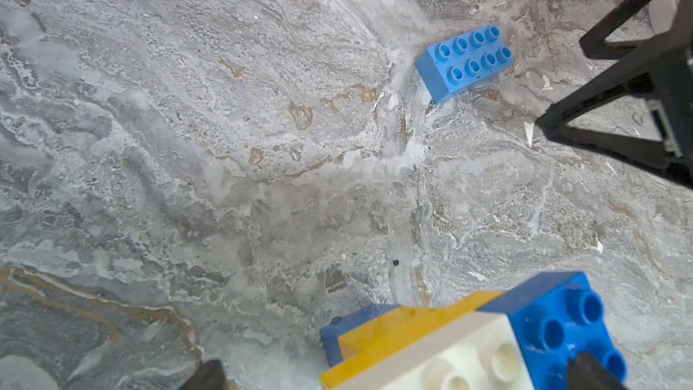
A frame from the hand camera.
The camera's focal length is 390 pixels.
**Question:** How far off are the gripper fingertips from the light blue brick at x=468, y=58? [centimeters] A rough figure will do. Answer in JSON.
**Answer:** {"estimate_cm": 20}

